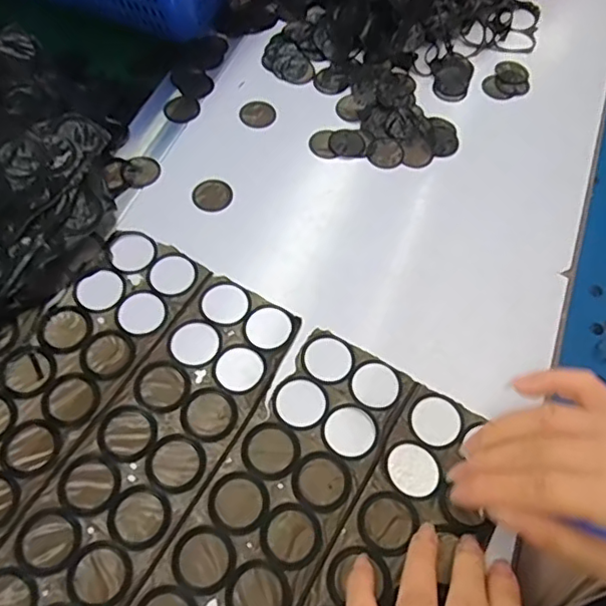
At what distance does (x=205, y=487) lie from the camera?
1.059ft

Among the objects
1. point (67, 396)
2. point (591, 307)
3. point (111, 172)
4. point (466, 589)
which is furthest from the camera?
point (591, 307)

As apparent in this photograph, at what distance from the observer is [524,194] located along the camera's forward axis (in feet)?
1.419

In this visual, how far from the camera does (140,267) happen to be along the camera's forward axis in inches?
15.20

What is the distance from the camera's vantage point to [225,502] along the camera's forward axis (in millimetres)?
319

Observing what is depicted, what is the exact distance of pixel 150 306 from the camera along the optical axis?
14.67 inches

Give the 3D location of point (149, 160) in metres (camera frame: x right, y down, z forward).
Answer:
(-0.112, -0.105, 0.428)

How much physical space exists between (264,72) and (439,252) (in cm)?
20.9

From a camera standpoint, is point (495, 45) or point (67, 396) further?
point (495, 45)

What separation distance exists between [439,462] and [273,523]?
0.100 m

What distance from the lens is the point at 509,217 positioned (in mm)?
417

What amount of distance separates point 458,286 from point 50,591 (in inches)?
11.69

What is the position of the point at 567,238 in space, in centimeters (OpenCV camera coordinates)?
(18.7, -4.6, 41.3)

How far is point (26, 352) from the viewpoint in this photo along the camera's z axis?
0.353 m

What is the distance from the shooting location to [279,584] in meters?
0.300

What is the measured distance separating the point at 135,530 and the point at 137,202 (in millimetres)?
220

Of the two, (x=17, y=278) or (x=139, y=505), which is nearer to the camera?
(x=139, y=505)

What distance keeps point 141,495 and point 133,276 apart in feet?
0.458

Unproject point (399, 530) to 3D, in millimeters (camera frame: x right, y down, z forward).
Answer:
(52, 123, 315)

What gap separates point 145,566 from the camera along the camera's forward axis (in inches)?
11.89

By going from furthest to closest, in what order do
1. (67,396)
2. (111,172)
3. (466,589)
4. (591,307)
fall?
1. (591,307)
2. (111,172)
3. (67,396)
4. (466,589)

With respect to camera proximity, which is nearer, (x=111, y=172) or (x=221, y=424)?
(x=221, y=424)

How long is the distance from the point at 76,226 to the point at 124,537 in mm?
195
